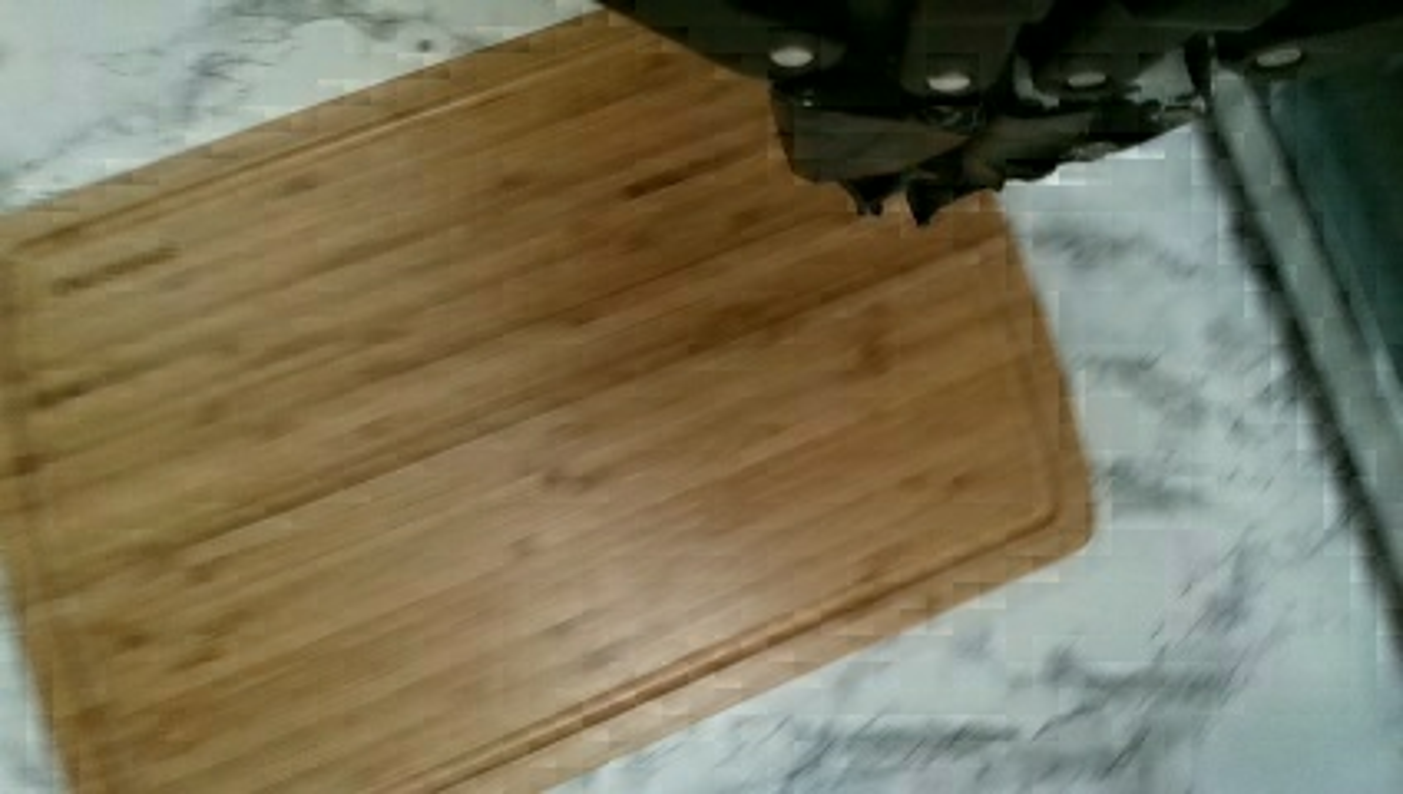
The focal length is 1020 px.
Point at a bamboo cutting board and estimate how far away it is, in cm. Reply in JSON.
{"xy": [524, 431], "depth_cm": 41.5}
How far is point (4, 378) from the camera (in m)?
0.41
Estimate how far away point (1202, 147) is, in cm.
48.1
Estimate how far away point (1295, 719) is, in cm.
43.9
